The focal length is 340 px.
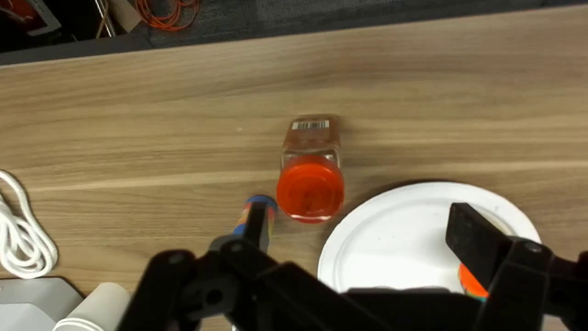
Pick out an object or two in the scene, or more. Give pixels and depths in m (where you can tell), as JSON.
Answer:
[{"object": "jar", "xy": [310, 188], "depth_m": 0.211}, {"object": "blue bottle", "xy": [253, 199]}]

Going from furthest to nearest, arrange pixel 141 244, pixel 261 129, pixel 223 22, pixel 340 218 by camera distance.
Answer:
pixel 223 22, pixel 141 244, pixel 340 218, pixel 261 129

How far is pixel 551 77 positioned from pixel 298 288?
290 millimetres

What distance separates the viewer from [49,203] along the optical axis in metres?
0.37

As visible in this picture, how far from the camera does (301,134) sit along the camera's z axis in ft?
0.83

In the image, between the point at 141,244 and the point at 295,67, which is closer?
the point at 295,67

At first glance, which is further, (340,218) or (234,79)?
(340,218)

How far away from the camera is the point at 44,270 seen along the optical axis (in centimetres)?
40.2

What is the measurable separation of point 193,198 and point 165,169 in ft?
0.14

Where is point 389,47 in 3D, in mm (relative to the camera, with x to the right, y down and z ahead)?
(75, -96, 271)

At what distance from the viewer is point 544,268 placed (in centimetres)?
10.3

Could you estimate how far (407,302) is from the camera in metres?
0.09

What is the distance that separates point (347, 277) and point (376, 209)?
0.303 ft

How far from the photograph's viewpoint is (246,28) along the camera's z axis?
51.40 inches

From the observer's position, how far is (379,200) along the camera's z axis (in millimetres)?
309

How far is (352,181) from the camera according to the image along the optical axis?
325 mm

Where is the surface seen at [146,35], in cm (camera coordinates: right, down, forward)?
(-60.0, -53.3, 136.0)

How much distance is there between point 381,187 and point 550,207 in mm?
158
